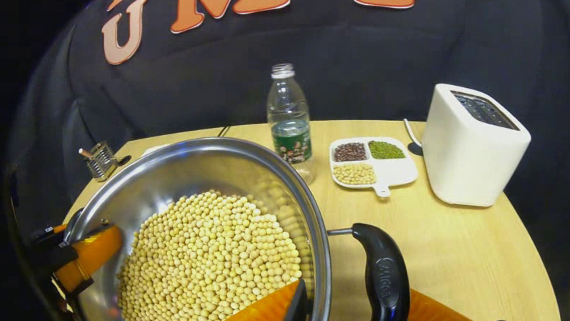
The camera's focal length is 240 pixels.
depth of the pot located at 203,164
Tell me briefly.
About 22.5 cm from the camera.
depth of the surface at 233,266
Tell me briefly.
About 16.5 cm from the camera.
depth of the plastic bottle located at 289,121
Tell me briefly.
About 30.5 cm from the camera.
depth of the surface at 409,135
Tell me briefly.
About 47.9 cm from the camera.
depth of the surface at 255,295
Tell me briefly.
About 14.4 cm from the camera.
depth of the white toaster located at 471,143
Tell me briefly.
About 21.3 cm from the camera.
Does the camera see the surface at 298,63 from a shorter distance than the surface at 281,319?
no
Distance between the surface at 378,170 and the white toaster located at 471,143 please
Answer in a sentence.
I'd say 16.8 cm.
